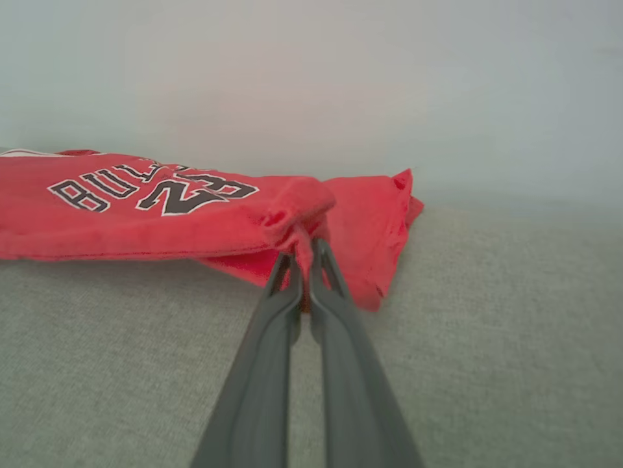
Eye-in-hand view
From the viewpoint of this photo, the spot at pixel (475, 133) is 14.6 inches away.
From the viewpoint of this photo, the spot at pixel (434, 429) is 5.8 inches away.
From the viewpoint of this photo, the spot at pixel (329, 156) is 17.3 inches away.
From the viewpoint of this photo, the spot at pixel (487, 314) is 7.5 inches away.
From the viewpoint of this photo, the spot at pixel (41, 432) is 5.8 inches away.
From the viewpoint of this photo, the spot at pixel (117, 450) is 5.6 inches away.
